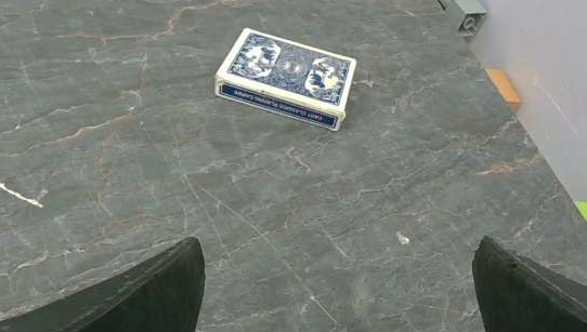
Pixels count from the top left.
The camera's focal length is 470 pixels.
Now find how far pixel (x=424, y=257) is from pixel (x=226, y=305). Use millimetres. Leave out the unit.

117

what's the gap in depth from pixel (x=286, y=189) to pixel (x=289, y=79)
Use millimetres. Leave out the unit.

44

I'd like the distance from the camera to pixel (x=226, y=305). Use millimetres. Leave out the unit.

234

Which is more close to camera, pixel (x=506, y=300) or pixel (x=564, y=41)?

pixel (x=506, y=300)

